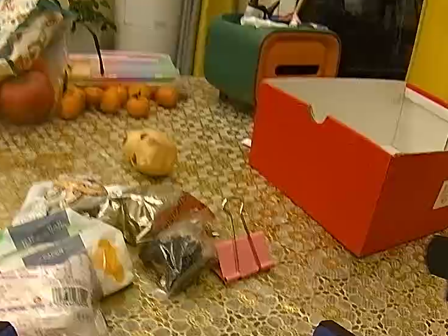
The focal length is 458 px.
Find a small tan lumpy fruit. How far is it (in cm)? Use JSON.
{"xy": [150, 152], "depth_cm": 48.4}
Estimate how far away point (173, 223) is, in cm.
38.7
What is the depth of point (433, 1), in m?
0.643
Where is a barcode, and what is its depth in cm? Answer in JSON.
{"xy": [71, 296], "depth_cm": 27.6}
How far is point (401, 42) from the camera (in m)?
2.199
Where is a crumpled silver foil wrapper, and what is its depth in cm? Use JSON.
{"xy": [135, 210], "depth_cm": 38.7}
